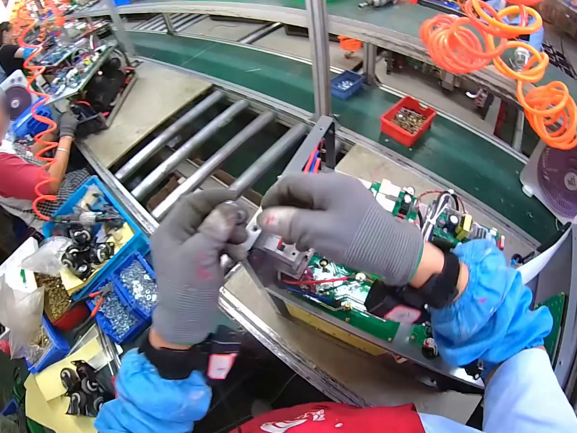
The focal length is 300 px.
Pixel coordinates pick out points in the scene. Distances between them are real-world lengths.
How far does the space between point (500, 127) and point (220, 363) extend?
2594 mm

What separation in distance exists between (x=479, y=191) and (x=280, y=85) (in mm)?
889

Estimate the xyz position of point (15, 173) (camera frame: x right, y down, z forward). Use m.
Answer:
(-0.973, -0.148, 0.725)

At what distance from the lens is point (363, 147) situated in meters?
0.938

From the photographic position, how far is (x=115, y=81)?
1216mm

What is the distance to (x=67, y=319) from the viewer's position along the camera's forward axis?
0.626 m

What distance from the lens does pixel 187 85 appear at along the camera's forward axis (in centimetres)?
127.7

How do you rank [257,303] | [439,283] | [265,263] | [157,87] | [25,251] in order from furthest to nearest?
[157,87], [25,251], [257,303], [265,263], [439,283]

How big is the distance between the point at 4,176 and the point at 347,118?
1.326 metres

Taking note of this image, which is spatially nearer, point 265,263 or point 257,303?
point 265,263

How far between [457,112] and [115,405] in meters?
1.359

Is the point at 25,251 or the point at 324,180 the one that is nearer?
the point at 324,180

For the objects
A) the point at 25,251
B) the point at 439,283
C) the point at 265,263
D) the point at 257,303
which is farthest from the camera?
the point at 25,251

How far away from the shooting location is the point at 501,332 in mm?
200

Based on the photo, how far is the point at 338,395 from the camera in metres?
0.571

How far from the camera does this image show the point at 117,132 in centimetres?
114.5

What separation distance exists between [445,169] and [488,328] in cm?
77.2

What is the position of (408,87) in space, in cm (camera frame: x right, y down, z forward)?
(52.5, -54.1, 111.4)

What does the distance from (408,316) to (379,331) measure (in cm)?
13.5

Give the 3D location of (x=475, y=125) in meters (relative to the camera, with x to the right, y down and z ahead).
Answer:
(0.768, -0.355, 0.998)

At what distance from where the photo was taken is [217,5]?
0.887 m

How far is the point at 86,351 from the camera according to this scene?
0.612m
